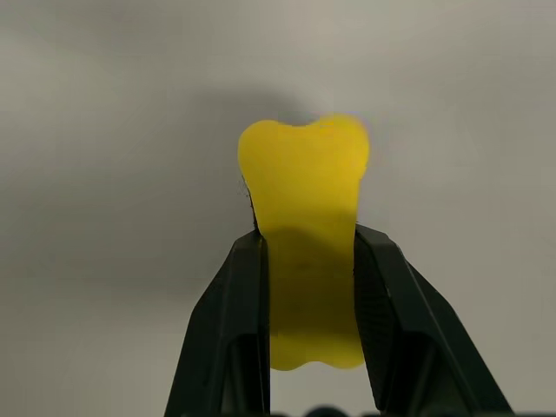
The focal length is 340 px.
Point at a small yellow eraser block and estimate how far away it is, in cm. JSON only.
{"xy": [307, 235], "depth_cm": 8.5}
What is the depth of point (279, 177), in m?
0.085
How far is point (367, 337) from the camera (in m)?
0.077
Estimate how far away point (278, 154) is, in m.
0.085
